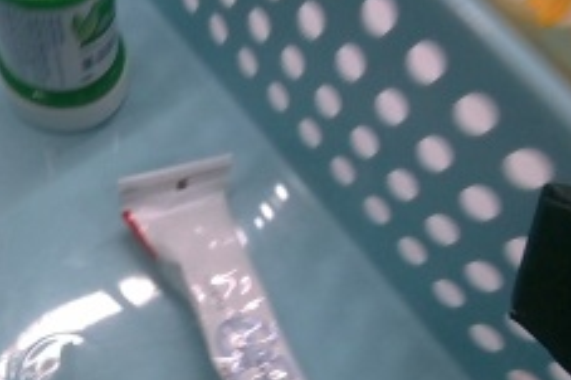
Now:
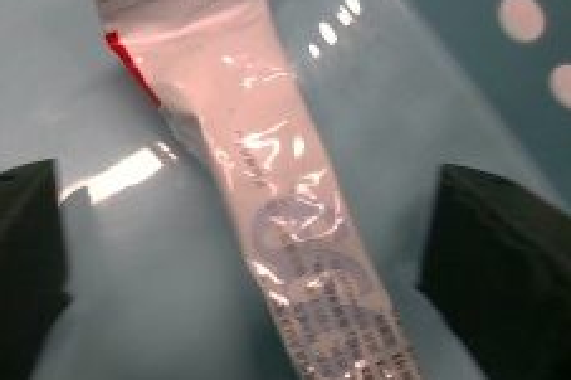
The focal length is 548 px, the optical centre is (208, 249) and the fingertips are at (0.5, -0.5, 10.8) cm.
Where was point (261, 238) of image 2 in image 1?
[221, 343]
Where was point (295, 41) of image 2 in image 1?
[243, 218]
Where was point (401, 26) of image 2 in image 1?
[312, 211]
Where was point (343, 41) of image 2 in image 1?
[274, 219]
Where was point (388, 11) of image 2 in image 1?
[303, 201]
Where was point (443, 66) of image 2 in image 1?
[340, 237]
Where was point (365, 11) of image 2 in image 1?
[289, 199]
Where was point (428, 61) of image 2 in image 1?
[330, 233]
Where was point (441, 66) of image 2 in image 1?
[338, 237]
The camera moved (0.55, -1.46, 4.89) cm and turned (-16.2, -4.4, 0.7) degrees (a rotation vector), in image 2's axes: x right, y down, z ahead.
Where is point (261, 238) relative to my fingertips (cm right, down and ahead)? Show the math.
Same point in image 1: (221, 343)
Lens distortion: small
With the camera's turn undone = (221, 343) rotated by (16.2, 4.4, -0.7) degrees = (263, 186)
Parallax in y = 186 - 238 = -52 px
Pixels from centre = 186 - 249 = -63 px
Depth = (focal length × move down - pixels from centre × move ahead) / parallax = (548 × (-1.46) - (-63) × 4.89) / (-52) = (-800.08 - (-308.07)) / (-52) = -492.01 / (-52) = 9.5 cm
Right of the camera = (x - centre x) × depth / focal length = (261 - 208) × 9.5 / 548 = 0.9 cm
Down from the camera = (y - centre y) × depth / focal length = (238 - 249) × 9.5 / 548 = -0.2 cm
Offset = (right, down, depth) - fingertips = (0.9, -0.2, 9.5) - (0.5, -0.5, 10.8) = (0.4, 0.3, -1.3) cm
Between the fingers? yes
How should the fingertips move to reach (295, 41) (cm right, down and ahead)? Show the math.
Same point in image 1: (243, 218)
Lens distortion: small
With the camera's turn undone = (243, 218) rotated by (16.2, 4.4, -0.7) degrees = (288, 54)
Parallax in y = 54 - 41 = 13 px
Pixels from centre = 54 - 249 = -195 px
Depth = (focal length × move down - pixels from centre × move ahead) / parallax = (548 × (-1.46) - (-195) × 4.89) / 13 = (-800.08 - (-953.55)) / 13 = 153.47 / 13 = 11.8 cm
Right of the camera = (x - centre x) × depth / focal length = (295 - 208) × 11.8 / 548 = 1.9 cm
Down from the camera = (y - centre y) × depth / focal length = (41 - 249) × 11.8 / 548 = -4.5 cm
Offset = (right, down, depth) - fingertips = (1.9, -4.5, 11.8) - (0.5, -0.5, 10.8) = (1.4, -4.0, 1.0) cm
Between the fingers? no
